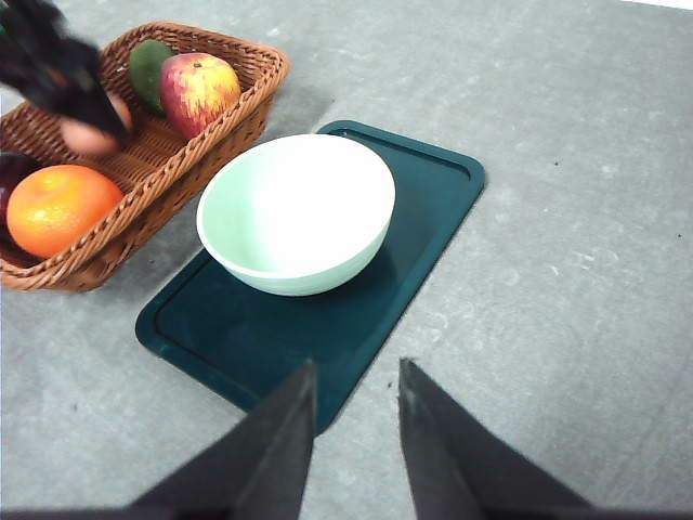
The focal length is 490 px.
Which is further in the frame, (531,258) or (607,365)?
(531,258)

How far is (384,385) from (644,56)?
16.96 inches

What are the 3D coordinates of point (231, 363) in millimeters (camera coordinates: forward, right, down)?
(326, -83, 70)

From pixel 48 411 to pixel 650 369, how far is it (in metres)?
0.38

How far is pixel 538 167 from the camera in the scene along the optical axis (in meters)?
0.41

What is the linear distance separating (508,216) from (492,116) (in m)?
0.13

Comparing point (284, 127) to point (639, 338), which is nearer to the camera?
point (639, 338)

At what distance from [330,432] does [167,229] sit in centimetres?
22.7

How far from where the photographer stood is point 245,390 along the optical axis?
31.0 cm

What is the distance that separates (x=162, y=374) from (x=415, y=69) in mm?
386

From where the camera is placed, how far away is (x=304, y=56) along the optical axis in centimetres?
55.6

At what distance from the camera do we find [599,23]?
1.760 ft

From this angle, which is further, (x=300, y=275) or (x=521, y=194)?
(x=521, y=194)

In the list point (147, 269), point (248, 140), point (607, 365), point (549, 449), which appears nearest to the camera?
point (549, 449)

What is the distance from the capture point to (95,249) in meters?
0.33

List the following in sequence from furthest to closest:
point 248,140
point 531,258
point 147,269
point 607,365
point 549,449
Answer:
1. point 248,140
2. point 147,269
3. point 531,258
4. point 607,365
5. point 549,449

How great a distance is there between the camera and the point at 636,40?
509 millimetres

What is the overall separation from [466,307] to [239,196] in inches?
7.02

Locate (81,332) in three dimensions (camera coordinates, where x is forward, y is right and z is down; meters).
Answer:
(0.359, -0.200, 0.053)

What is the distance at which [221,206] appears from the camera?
339mm

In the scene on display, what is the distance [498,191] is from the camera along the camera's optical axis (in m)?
0.40

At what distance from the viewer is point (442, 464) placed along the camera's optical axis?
80mm

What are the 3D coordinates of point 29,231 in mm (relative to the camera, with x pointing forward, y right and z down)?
(335, -222, -19)
